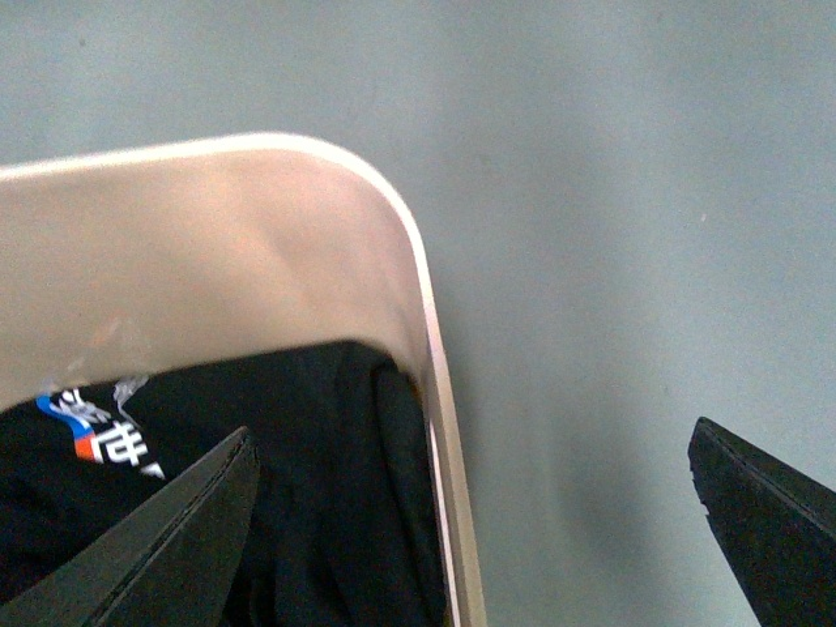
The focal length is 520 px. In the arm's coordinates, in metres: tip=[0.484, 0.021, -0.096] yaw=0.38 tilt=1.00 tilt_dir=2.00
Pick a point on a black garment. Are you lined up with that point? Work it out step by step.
Black garment: pixel (337, 506)
Going straight down, the gripper lands at: (459, 539)
Error right in the image: about -0.061 m
Error up in the image: about 0.010 m
Image right, in the arm's axes = (cos(yaw), sin(yaw)) = (cos(0.38), sin(0.38)) = (0.929, 0.371)
Image up, in the arm's axes = (-sin(yaw), cos(yaw)) = (-0.371, 0.929)
Move = error right * image right + error up * image up = -0.061 * (0.929, 0.371) + 0.010 * (-0.371, 0.929) = (-0.060, -0.013) m
New position = tip + move = (0.484, 0.021) + (-0.060, -0.013) = (0.424, 0.008) m
Distance to move = sqrt((-0.060)^2 + (-0.013)^2) = 0.061 m
Lined up (within 0.02 m)? 0.061 >= 0.02, so no
